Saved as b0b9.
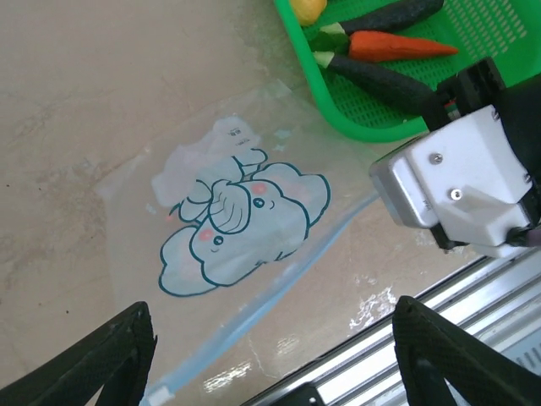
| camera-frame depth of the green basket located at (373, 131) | 33.0 cm |
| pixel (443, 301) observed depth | 38.7 cm |
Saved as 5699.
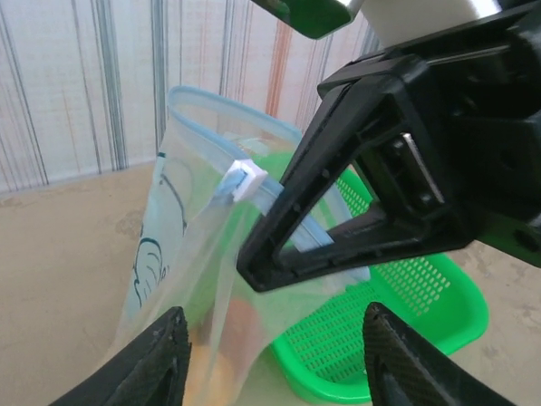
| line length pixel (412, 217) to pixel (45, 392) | 39.4 cm |
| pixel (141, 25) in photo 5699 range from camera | 55.7 cm |
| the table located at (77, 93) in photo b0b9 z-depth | 44.9 cm |
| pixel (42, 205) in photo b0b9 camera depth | 42.0 cm |
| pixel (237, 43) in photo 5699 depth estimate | 67.5 cm |
